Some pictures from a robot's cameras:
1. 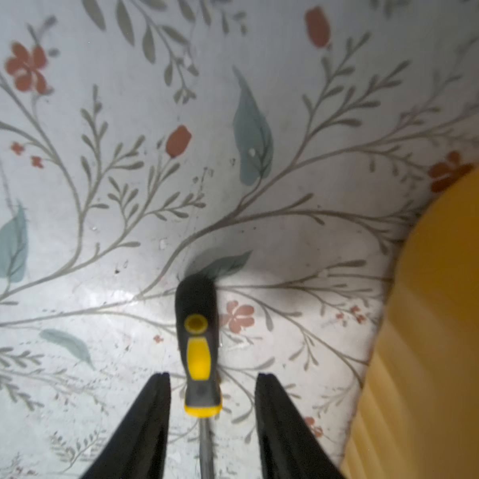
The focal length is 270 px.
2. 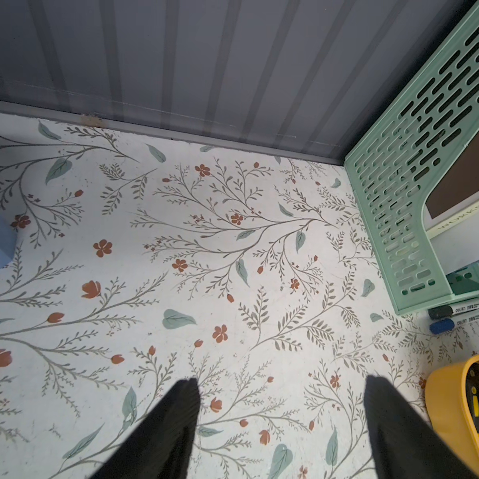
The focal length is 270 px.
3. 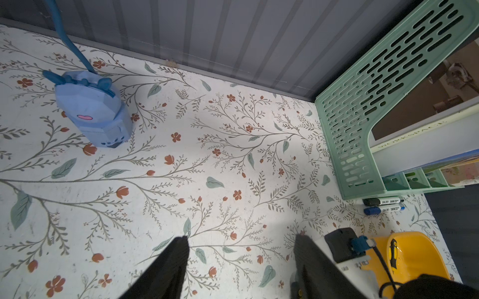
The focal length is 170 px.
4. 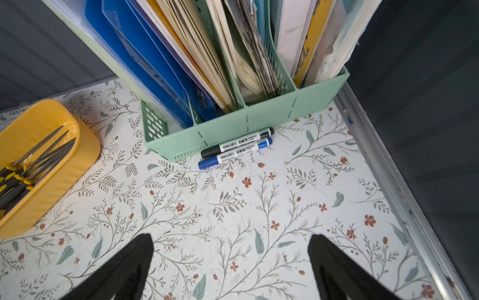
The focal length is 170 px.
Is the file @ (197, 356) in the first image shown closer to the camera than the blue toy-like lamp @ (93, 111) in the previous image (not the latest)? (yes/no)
yes
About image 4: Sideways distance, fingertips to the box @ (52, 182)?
left 325 mm
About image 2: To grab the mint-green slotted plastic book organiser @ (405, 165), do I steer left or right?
right
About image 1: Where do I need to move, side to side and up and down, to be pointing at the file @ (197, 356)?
left 8 mm, then up 5 mm
